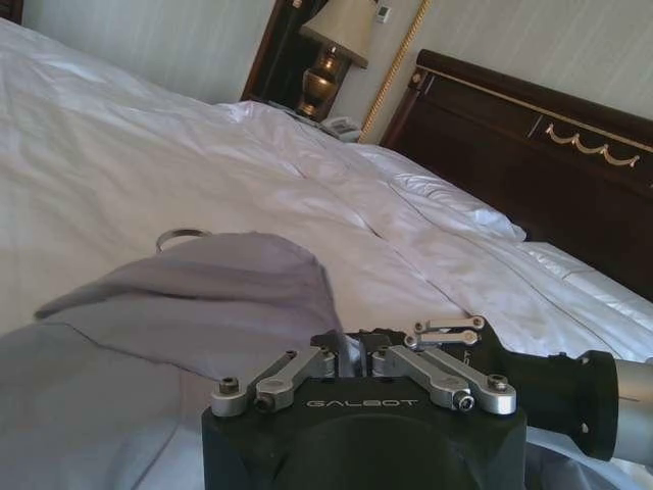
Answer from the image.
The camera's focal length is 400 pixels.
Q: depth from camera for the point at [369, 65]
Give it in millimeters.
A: ~2433 mm
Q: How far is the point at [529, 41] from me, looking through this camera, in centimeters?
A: ~175.0 cm
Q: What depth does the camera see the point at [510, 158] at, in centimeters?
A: ~172.6 cm
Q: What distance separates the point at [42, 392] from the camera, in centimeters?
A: ~21.8 cm
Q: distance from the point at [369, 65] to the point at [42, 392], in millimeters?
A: ~2551 mm
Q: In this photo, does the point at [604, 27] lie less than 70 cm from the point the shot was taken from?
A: no
